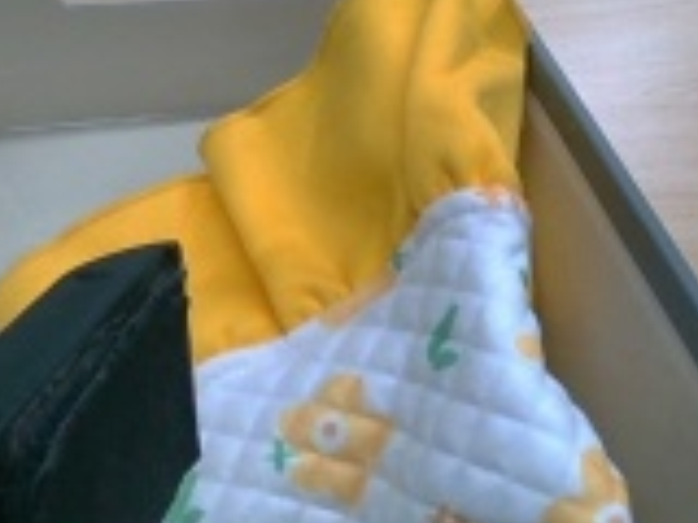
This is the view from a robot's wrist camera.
viewer distance to the surface at x=682, y=355 (m): 0.211
the grey plastic bin at pixel x=678, y=376 range from camera (m): 0.213
the crumpled cloth at pixel x=386, y=289-to-surface at x=556, y=37 depth gap (m): 0.197
the surface at x=534, y=416 observed depth (m): 0.192
farther from viewpoint the surface at x=298, y=315 vs the surface at x=85, y=172: surface at x=85, y=172
camera depth of the surface at x=564, y=250 (m): 0.258
